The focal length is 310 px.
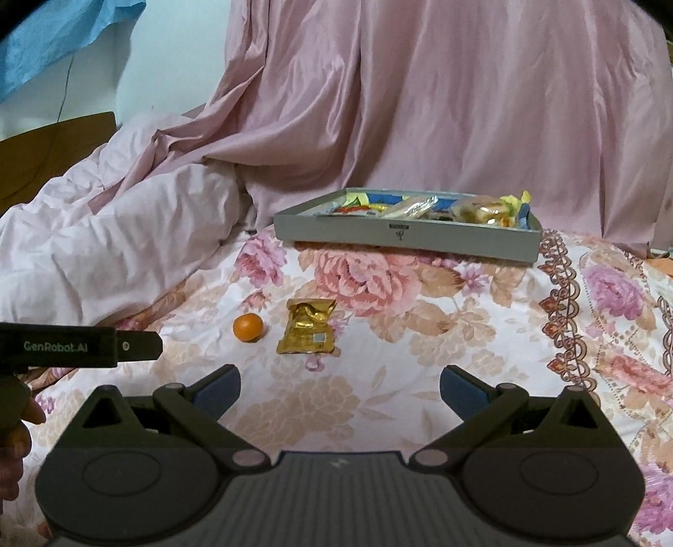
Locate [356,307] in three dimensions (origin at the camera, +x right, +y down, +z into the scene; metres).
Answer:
(0.020, 0.020, 0.377)

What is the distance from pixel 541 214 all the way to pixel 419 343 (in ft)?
1.629

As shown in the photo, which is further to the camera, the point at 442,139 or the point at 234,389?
the point at 442,139

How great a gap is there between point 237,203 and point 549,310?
0.532 m

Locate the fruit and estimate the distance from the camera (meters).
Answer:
(248, 327), 0.334 meters

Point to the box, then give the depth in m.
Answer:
[404,238], 0.349 m

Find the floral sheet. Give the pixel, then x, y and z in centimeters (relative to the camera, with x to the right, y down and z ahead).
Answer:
[484,337], at (15.2, 4.8, 30.4)

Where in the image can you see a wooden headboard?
(51, 156)

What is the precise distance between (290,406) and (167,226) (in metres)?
0.321

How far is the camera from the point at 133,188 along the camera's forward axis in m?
0.378

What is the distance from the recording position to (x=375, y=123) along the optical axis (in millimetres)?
563

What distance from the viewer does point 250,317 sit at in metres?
0.342

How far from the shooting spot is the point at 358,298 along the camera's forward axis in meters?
0.391

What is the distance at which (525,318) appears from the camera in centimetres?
31.0

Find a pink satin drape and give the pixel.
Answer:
(442, 97)

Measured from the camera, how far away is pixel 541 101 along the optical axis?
432mm

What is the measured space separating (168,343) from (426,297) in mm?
311

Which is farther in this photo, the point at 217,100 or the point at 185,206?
the point at 217,100

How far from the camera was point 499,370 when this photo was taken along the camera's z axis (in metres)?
0.264

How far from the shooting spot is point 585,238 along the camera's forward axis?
35.6cm

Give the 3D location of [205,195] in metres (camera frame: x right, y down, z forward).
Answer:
(-0.225, -0.160, 0.466)

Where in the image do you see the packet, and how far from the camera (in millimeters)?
(308, 326), 349 millimeters

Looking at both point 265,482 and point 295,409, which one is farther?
point 295,409
